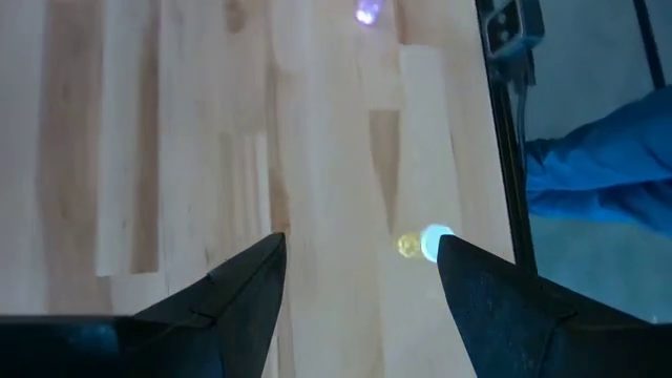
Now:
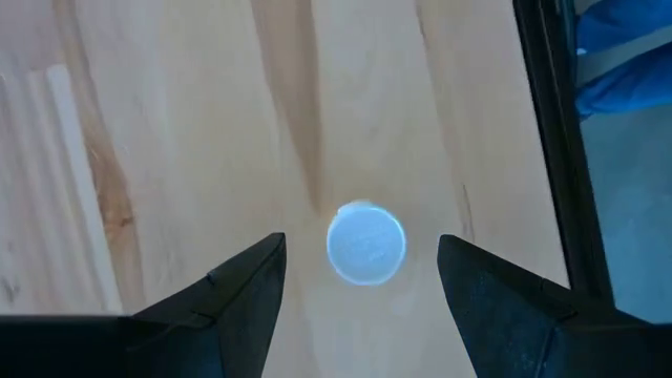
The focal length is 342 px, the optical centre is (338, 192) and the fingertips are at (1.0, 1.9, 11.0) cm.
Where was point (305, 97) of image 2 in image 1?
[391, 167]
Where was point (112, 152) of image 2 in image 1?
[283, 183]
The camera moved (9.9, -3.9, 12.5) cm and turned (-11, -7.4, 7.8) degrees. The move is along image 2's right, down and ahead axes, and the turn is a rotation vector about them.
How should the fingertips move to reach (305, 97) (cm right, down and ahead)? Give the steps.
Same point in image 1: (391, 167)
Lens distortion: small
With the camera's turn undone = (391, 167) rotated by (11, 7.4, -7.8) degrees = (431, 87)
Disparity in x = 431 - 305 = 126 px
Pixels from centre = 431 - 338 = 93 px
Depth = (focal length * move right - pixels from centre * move ahead) / disparity = (342 * 9.9 - 93 * 12.5) / 126 = (3385.8 - 1162.5) / 126 = 2223.3 / 126 = 17.6 cm
Right of the camera = (x - centre x) * depth / focal length = (305 - 338) * 17.6 / 342 = -1.7 cm
Down from the camera = (y - centre y) * depth / focal length = (97 - 192) * 17.6 / 342 = -4.9 cm
From the fingertips = (right, down, depth) - fingertips = (-1.7, -4.9, 17.6) - (1.0, 1.9, 11.0) = (-2.7, -6.8, 6.6) cm
Between the fingers? no
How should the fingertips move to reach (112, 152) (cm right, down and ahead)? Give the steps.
Same point in image 1: (283, 183)
Lens distortion: small
With the camera's turn undone = (283, 183) rotated by (11, 7.4, -7.8) degrees = (322, 121)
Disparity in x = 322 - 112 = 210 px
Pixels from centre = 322 - 338 = -16 px
Depth = (focal length * move right - pixels from centre * move ahead) / disparity = (342 * 9.9 - (-16) * 12.5) / 210 = (3385.8 - (-200)) / 210 = 3585.8 / 210 = 17.1 cm
Right of the camera = (x - centre x) * depth / focal length = (112 - 338) * 17.1 / 342 = -11.3 cm
Down from the camera = (y - centre y) * depth / focal length = (152 - 192) * 17.1 / 342 = -2.0 cm
From the fingertips = (right, down, depth) - fingertips = (-11.3, -2.0, 17.1) - (1.0, 1.9, 11.0) = (-12.3, -3.9, 6.1) cm
Between the fingers? no
